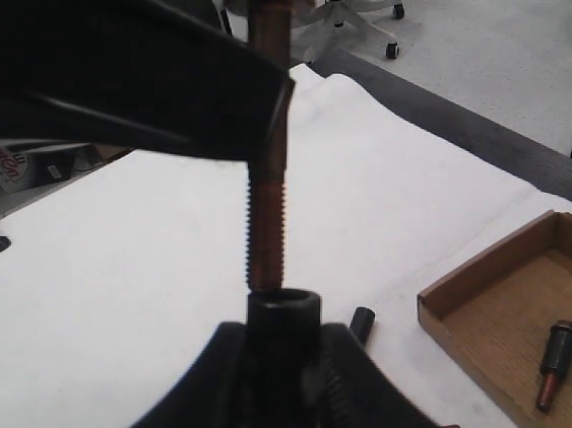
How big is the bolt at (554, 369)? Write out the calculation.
Real size: about 7.1 cm
Edges: (543, 412), (568, 322)
Apparent size = sqrt((568 - 543)^2 + (412 - 322)^2) = 93 px
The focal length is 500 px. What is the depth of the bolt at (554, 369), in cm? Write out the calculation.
Depth = focal length * real size / apparent size = 500 * 7.1 / 93 = 38.2 cm
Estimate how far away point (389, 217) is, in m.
0.513
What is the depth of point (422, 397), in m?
0.380
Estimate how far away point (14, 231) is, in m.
0.610
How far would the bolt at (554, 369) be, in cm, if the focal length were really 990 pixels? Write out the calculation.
Depth = focal length * real size / apparent size = 990 * 7.1 / 93 = 75.6 cm
